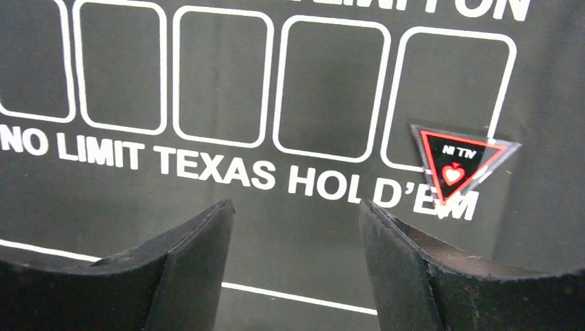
distance from fingertips to the triangle marker located at <458, 162>? Answer: I'd put it at 13.3 cm.
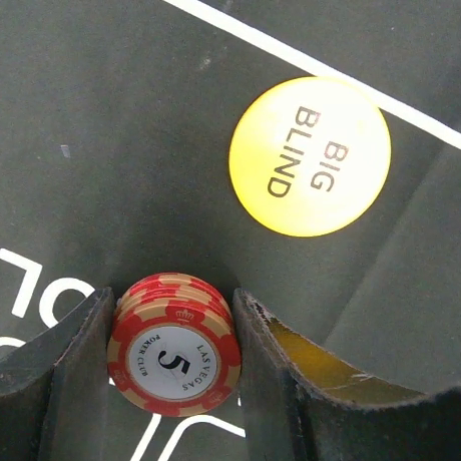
distance from fingertips to the yellow-orange BIG BLIND disc? Answer: I'd put it at 7.0 cm.
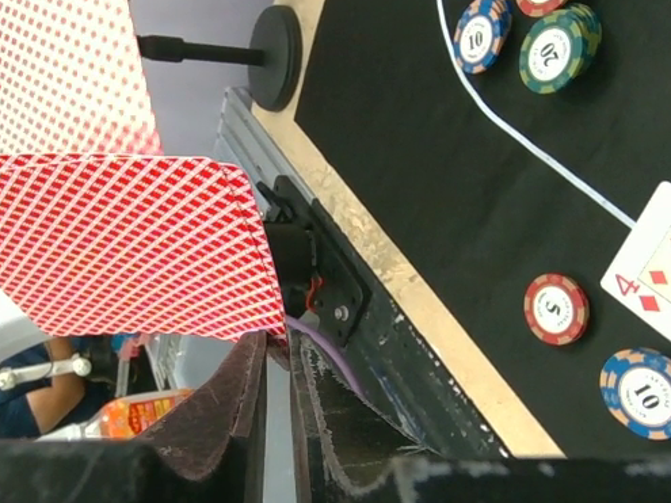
distance from fingertips to the red chip located at <555, 308>? Answer: I'd put it at 23.6 cm.
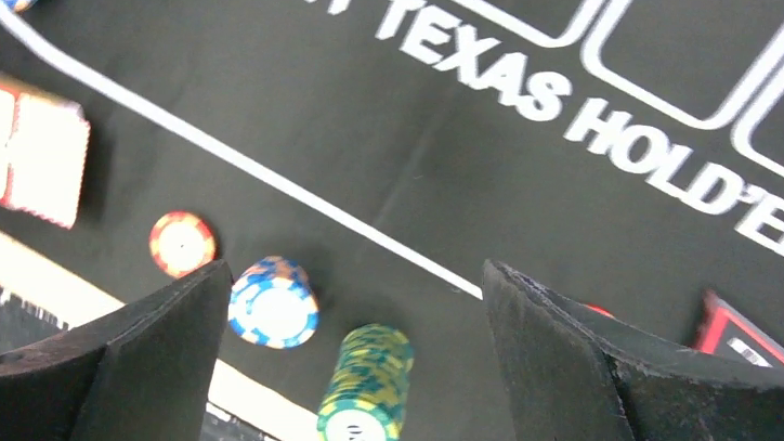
distance from fingertips to the lone red chip? Answer: I'd put it at 16.3 cm.
